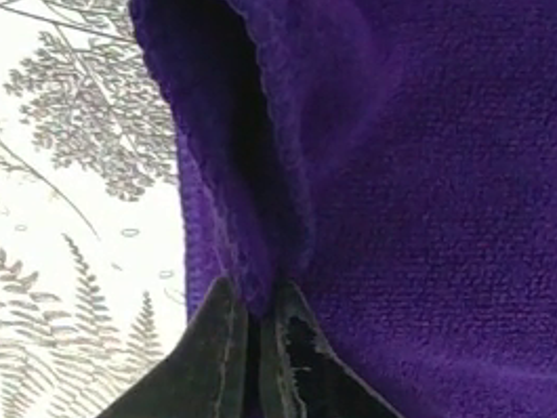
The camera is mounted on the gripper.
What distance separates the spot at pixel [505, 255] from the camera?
18.6 cm

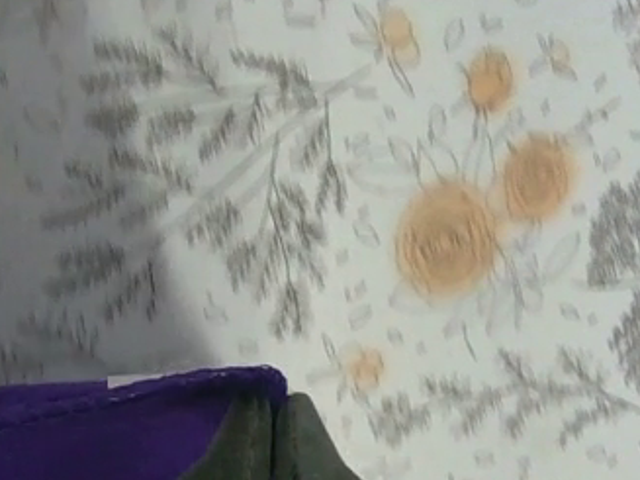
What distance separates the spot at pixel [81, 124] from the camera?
24.1 cm

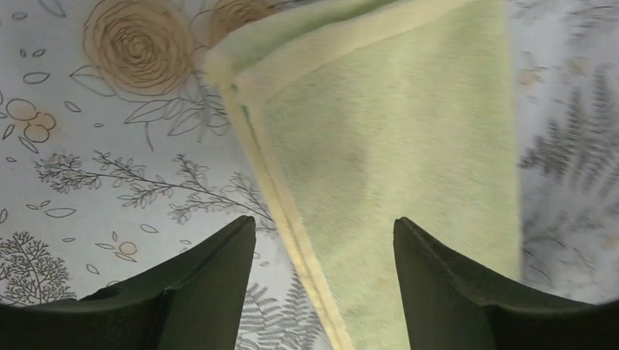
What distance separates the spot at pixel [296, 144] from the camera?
17.3 cm

